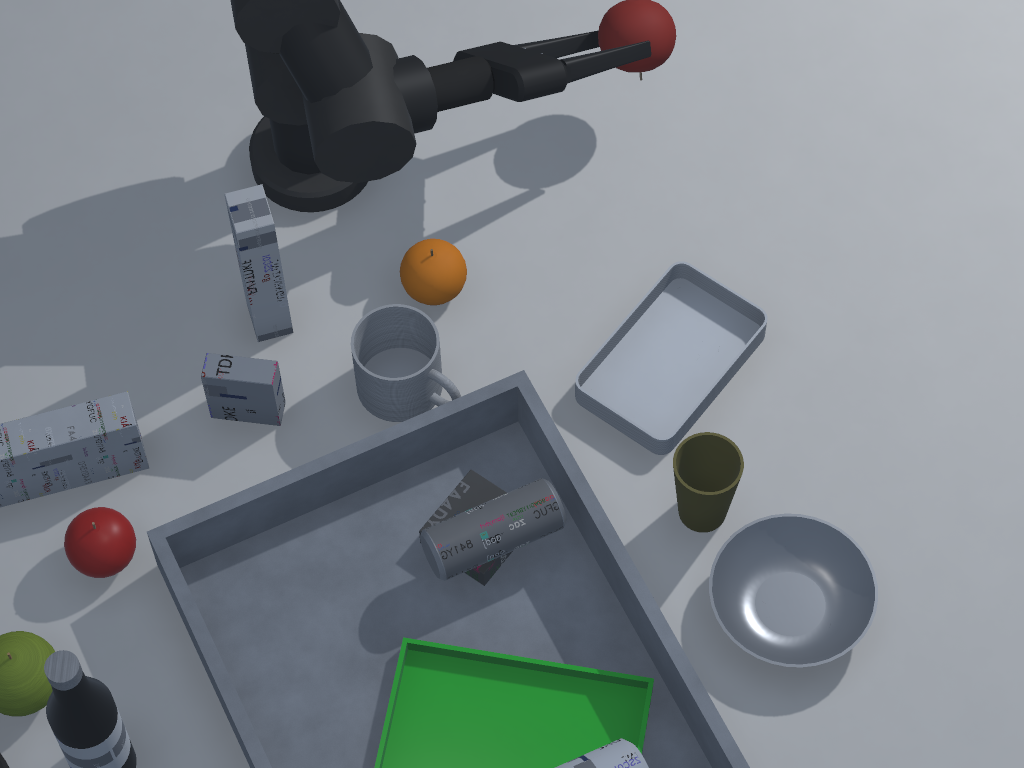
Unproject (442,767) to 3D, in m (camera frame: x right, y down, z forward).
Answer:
(-0.065, 0.357, 2.249)

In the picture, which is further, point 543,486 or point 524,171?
point 524,171

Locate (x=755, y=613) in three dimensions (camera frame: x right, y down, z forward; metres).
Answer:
(0.234, 0.221, 2.325)

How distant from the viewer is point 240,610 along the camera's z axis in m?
2.33

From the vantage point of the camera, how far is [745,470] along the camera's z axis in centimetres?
240.7

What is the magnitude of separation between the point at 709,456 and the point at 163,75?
0.77 meters

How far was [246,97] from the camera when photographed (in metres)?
2.64

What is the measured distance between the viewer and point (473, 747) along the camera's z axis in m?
2.26

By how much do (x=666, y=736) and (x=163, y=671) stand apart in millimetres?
483

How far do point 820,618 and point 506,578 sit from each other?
1.001 ft

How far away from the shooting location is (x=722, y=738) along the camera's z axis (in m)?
2.19

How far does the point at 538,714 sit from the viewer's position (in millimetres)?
2274

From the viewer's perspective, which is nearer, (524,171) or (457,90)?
(457,90)

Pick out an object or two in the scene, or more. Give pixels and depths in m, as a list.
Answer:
- mug [398, 363]: 2.468 m
- tray [670, 357]: 2.469 m

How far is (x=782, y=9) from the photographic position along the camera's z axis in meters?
2.69

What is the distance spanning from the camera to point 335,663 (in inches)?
90.77

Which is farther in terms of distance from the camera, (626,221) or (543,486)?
(626,221)

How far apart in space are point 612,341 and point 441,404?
0.19 m
